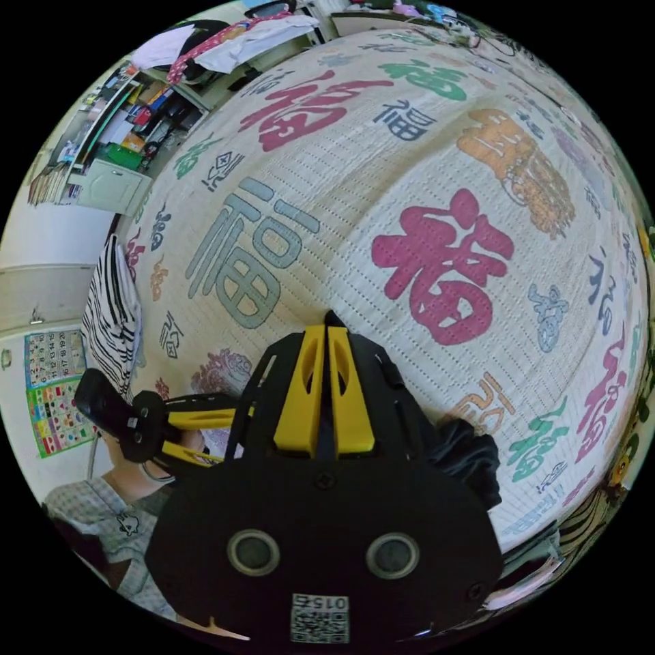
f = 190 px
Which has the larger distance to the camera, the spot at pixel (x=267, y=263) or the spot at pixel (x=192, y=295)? the spot at pixel (x=192, y=295)
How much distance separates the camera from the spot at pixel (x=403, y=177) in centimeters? roughly 11.9 cm
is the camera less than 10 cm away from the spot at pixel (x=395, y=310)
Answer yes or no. no
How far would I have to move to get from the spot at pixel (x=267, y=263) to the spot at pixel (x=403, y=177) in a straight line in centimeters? roughly 13.9 cm
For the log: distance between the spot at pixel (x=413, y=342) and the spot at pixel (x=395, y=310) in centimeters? roughly 2.8 cm
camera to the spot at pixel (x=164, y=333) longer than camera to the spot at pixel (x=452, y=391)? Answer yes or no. yes
